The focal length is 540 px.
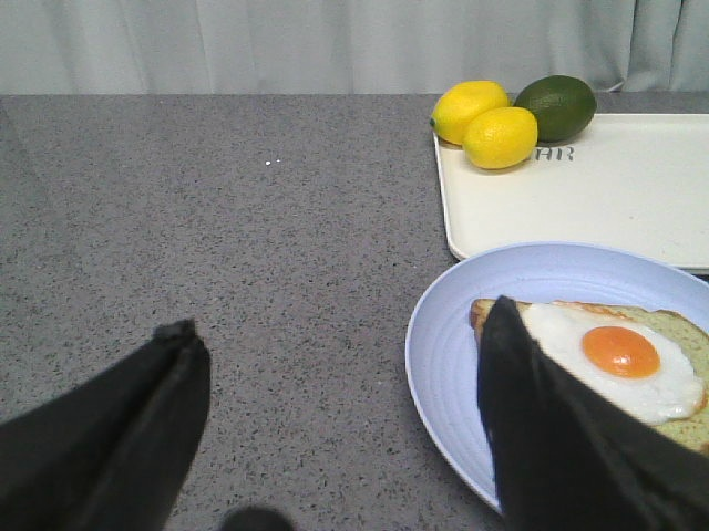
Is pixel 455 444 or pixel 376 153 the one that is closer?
pixel 455 444

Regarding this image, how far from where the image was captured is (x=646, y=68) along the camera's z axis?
679 mm

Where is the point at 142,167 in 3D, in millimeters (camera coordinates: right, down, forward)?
(-224, -77, 573)

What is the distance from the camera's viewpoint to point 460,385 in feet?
1.103

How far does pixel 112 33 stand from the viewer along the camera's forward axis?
2.227 feet

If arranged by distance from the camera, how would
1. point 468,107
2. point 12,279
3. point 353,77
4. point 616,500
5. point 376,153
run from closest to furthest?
point 616,500
point 12,279
point 468,107
point 376,153
point 353,77

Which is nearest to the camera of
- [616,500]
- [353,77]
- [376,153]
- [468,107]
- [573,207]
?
[616,500]

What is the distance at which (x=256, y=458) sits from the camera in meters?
0.304

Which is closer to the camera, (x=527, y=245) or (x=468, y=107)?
(x=527, y=245)

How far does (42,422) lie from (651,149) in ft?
2.013

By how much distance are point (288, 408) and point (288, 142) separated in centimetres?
35.4

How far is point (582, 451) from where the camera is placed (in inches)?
3.01

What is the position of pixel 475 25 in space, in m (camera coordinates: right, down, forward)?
(0.144, -0.258, 0.654)

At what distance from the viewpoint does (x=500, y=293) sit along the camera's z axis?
1.277 feet

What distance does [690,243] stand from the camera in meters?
0.441

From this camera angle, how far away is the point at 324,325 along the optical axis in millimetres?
383

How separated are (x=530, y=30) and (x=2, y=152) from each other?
62.1cm

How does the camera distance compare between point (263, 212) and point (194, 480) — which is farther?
point (263, 212)

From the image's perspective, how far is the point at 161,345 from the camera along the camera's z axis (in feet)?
0.301

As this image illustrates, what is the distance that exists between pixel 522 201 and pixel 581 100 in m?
0.136

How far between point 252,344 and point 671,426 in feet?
0.826

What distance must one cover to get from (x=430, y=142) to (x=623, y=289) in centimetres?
27.8

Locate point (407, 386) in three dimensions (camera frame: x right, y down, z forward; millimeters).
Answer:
(32, 91, 340)
